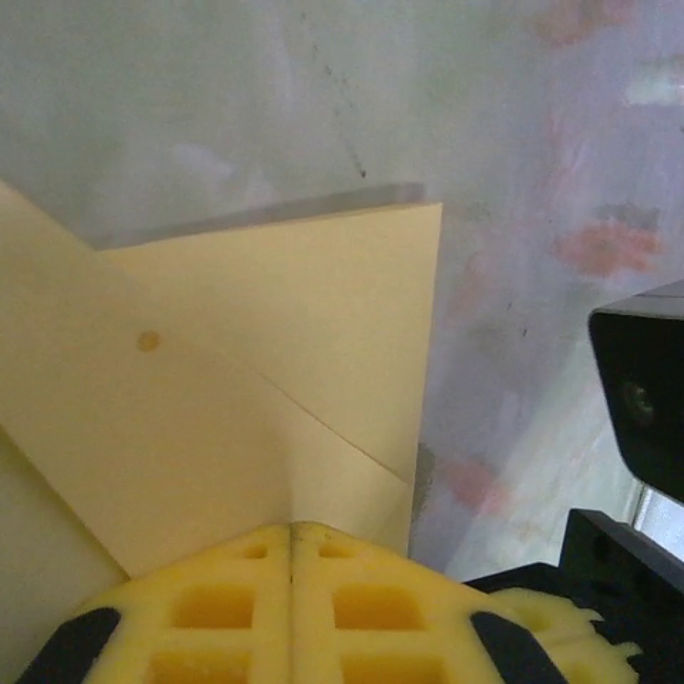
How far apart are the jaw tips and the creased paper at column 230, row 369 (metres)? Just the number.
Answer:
0.032
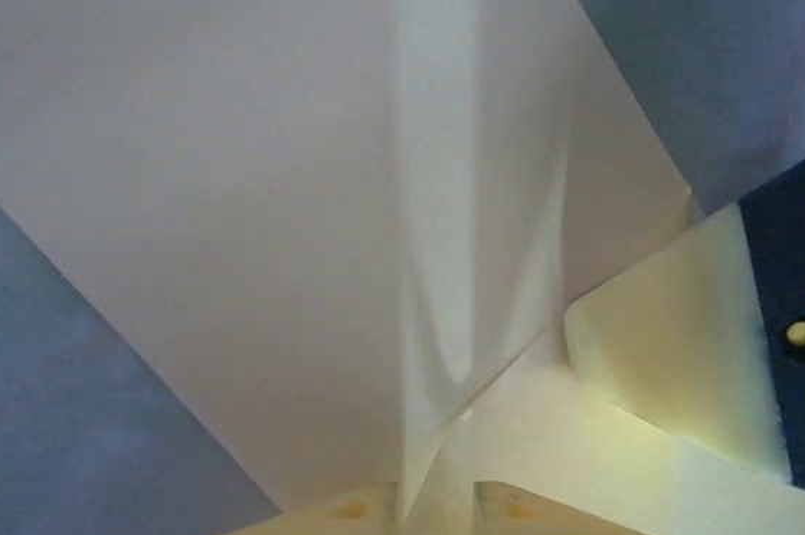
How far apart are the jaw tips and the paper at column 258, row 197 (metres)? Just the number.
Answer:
0.054
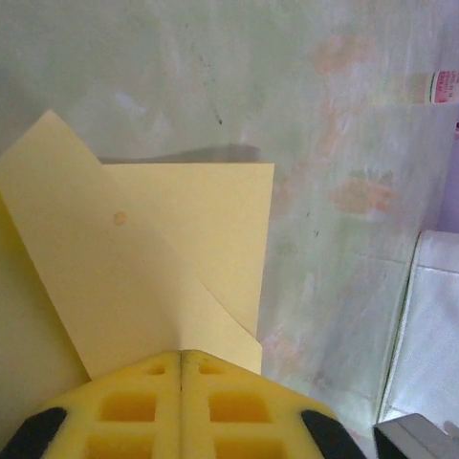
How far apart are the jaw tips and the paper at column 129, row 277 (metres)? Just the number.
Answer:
0.028
